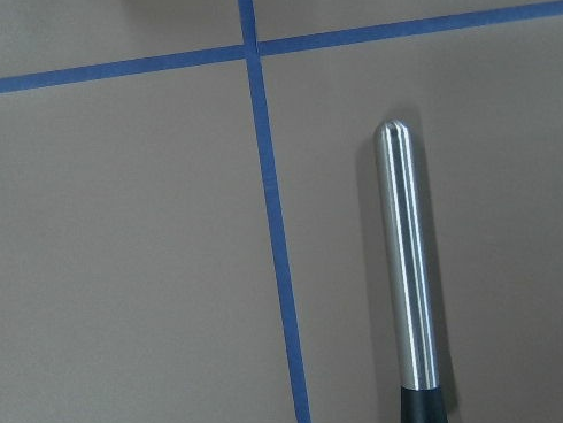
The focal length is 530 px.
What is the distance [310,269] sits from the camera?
1.190 ft

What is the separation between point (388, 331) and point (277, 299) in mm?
79

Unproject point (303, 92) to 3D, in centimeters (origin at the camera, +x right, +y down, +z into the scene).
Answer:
(1.5, -8.0, 36.0)

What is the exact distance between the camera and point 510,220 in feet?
1.19

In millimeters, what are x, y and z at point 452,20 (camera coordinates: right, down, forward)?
(114, -128, 359)

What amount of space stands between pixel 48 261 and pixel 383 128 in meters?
0.24

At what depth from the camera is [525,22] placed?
1.181 ft

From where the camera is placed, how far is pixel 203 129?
360 mm

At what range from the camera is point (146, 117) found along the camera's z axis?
0.36m

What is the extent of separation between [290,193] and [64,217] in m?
0.15

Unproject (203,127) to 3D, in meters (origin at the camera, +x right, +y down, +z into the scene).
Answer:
(-0.052, -0.057, 0.360)

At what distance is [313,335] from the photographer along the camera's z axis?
0.36 metres

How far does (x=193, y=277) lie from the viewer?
362 millimetres

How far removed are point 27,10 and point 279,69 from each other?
17.4cm

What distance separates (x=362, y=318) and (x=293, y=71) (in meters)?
0.17

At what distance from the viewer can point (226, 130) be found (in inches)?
14.17

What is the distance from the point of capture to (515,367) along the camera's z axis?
1.199ft

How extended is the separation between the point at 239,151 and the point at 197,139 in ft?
0.10
